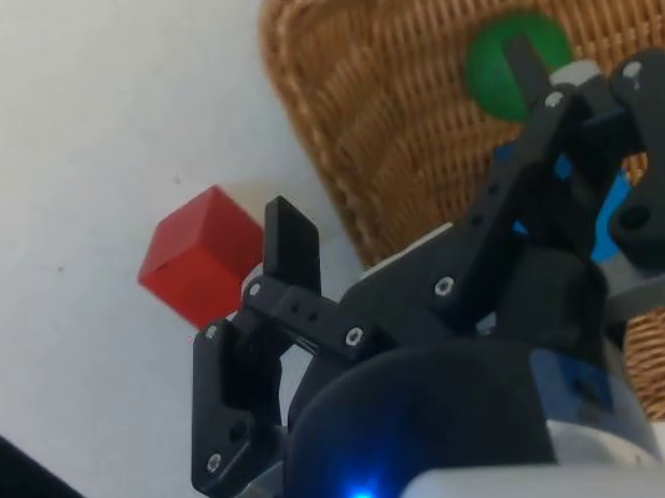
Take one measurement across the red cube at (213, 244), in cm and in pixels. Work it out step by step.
True span ≈ 7.0 cm
Edges: (167, 304), (244, 205)
Span in pixels = sqrt((244 - 167)^2 + (304 - 205)^2) = 125 px
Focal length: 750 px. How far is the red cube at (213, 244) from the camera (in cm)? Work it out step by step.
Depth = focal length * true span / span in pixels = 750 * 7.0 / 125 = 42.0 cm
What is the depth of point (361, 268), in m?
0.452
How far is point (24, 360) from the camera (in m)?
0.547
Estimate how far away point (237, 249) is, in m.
0.410
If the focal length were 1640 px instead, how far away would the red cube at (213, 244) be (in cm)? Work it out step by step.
Depth = focal length * true span / span in pixels = 1640 * 7.0 / 125 = 91.8 cm
